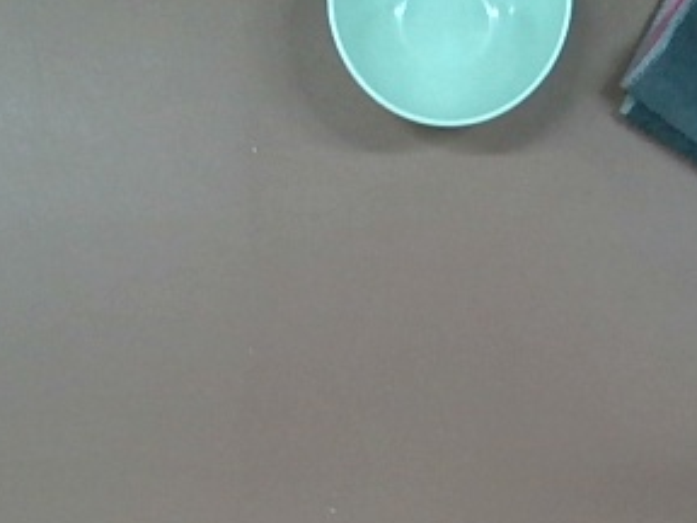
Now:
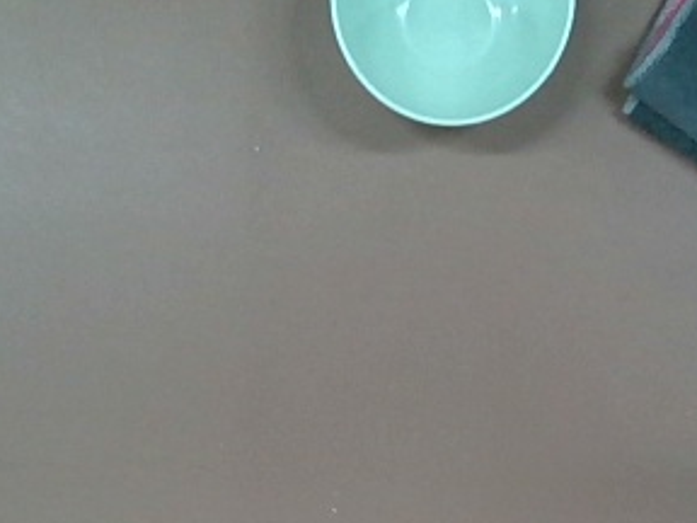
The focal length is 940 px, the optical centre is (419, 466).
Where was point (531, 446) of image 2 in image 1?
[529, 447]
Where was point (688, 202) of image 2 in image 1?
[686, 202]
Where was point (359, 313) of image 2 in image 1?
[357, 314]
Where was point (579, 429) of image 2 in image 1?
[577, 430]
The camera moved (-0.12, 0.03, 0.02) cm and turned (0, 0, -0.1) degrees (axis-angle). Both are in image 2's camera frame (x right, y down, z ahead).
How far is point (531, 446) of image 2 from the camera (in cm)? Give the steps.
Same point in image 1: (529, 447)
Lens distortion: small
Corrected for the turn = (529, 447) rotated by (0, 0, 0.1) degrees = (529, 447)
Shift in x = 529 - 531 = -2 px, too small to triangulate
Depth by eye ≈ 56.1 cm
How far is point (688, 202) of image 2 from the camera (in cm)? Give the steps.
Same point in image 1: (686, 202)
Lens distortion: small
Corrected for the turn = (686, 202) rotated by (0, 0, 0.1) degrees = (686, 202)
Shift in x = 686 - 688 = -2 px, too small to triangulate
Depth by eye ≈ 53.0 cm
